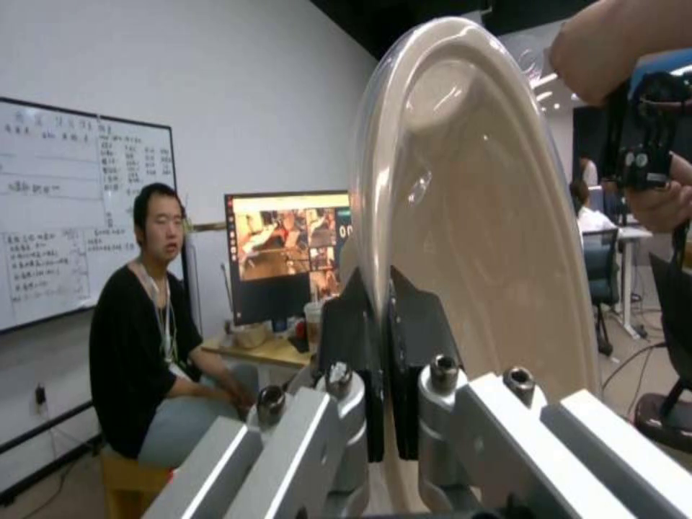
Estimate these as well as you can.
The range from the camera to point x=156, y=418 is 1.43 meters.
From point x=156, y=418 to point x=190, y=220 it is 1.61 meters.
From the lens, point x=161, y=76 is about 2.59 meters away.
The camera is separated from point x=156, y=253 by 1.50 meters.
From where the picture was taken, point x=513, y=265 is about 0.18 meters away.
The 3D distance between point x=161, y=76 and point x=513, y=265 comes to 3.00 meters.
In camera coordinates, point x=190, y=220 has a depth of 2.79 meters.
